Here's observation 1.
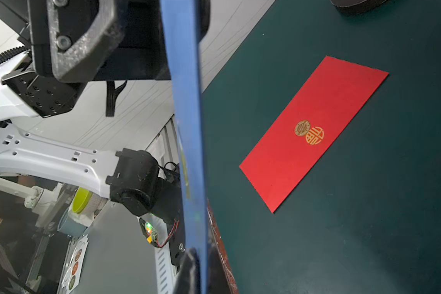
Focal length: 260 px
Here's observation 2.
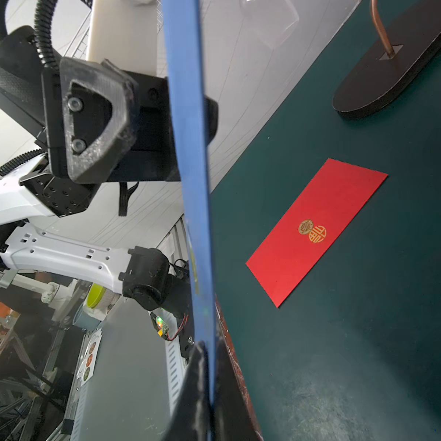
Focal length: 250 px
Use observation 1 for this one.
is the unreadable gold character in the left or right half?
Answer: right
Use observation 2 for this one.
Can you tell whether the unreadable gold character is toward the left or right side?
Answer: right
